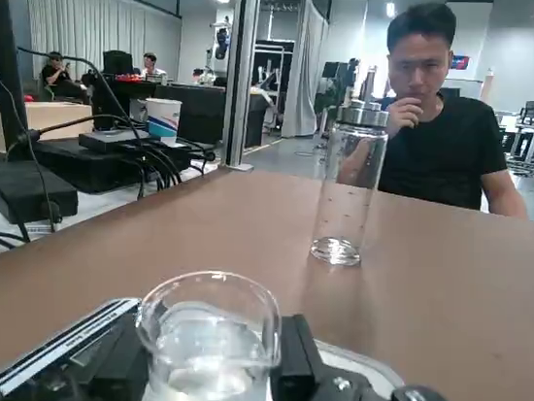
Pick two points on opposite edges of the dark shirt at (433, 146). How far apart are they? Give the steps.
Real span ≈ 34.1 cm
Edge pixels: (393, 138), (505, 161)
Span in pixels = √((505 − 393)² + (161 − 138)²) = 114 px
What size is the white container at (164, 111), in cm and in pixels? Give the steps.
Real span ≈ 7.0 cm
Edge pixels: (159, 136), (164, 99)
Span in pixels = √((164 − 159)² + (136 − 99)²) = 37 px
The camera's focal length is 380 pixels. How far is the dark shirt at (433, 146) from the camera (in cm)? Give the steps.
Depth = focal length × real span / span in pixels = 380 × 34.1 / 114 = 113.7 cm
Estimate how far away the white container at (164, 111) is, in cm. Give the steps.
Depth = focal length × real span / span in pixels = 380 × 7.0 / 37 = 71.9 cm
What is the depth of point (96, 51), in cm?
597.6
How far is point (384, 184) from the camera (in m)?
1.215
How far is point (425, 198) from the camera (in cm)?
116.0
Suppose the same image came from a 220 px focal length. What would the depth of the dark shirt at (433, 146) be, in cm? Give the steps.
Depth = focal length × real span / span in pixels = 220 × 34.1 / 114 = 65.8 cm
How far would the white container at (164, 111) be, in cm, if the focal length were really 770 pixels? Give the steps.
Depth = focal length × real span / span in pixels = 770 × 7.0 / 37 = 145.7 cm
